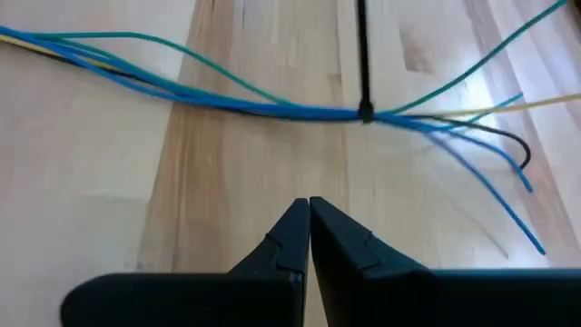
the surface at (324, 135) depth value - 0.16 meters
camera-to-surface at (199, 139) distance - 0.14 meters
distance camera to the surface at (28, 51) - 0.14 meters
the surface at (312, 71)-the surface at (296, 143) closer to camera - the surface at (296, 143)
3D dist the surface at (487, 231) to the surface at (312, 71) - 0.13 meters
the surface at (487, 231) depth from viewpoint - 0.16 meters
3D distance between the surface at (296, 143) and the surface at (199, 139) - 0.05 meters
